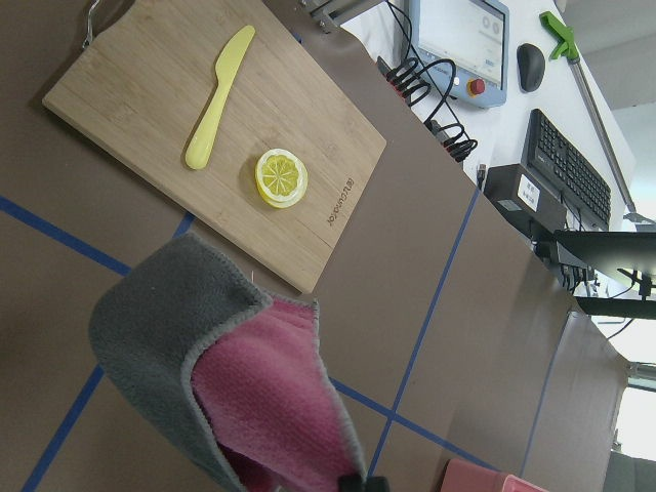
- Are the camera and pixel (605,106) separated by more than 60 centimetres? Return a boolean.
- True
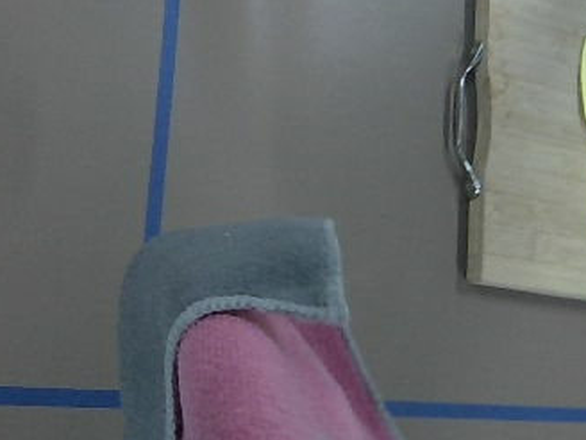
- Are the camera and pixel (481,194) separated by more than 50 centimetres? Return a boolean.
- True
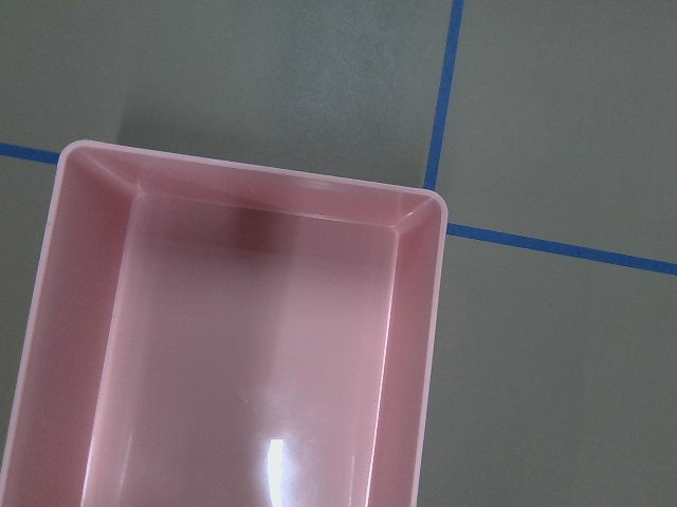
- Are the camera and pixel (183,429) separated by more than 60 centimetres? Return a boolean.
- False
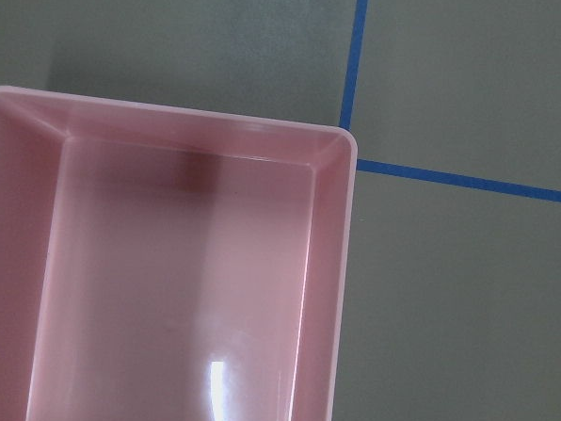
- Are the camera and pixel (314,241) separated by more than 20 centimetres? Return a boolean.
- True
